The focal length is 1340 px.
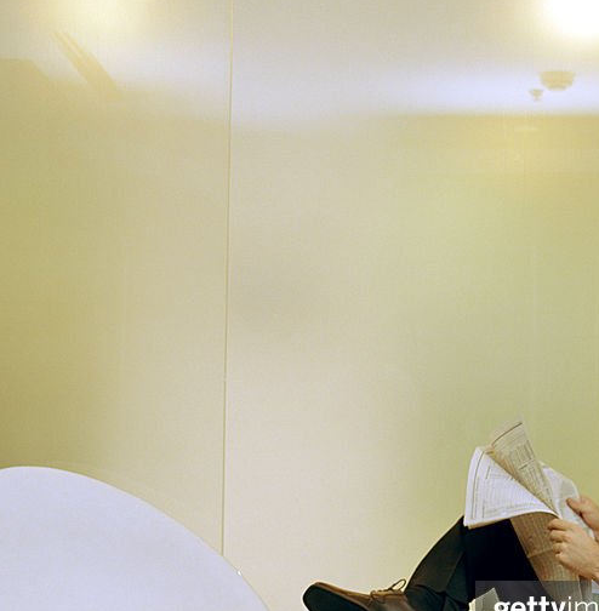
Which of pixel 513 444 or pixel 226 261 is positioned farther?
pixel 226 261

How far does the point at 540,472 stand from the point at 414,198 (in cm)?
99

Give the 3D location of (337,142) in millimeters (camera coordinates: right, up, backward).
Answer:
(100, 420, -3527)

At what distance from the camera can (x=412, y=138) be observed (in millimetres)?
3518

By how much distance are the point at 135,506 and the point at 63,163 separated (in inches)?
41.5

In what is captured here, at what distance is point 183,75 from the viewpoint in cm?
357

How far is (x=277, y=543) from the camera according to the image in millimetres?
3428

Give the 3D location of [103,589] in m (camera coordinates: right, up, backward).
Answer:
(-0.42, -0.60, -2.83)

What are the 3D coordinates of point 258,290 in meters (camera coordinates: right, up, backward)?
(-0.10, 0.04, -3.49)

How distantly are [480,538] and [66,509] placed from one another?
90cm

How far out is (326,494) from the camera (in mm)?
3437

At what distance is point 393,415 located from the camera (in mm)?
3447

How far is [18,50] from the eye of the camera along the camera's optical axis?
3617 mm

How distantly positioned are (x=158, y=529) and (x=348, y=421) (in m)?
0.73

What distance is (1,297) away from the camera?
354cm

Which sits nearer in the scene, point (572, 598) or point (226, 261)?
point (572, 598)

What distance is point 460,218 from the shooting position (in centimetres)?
348

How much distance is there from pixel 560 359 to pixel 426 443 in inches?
16.0

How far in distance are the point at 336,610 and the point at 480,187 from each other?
133 centimetres

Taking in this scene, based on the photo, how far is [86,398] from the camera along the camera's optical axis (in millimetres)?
3500

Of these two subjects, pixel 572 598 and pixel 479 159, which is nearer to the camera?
pixel 572 598
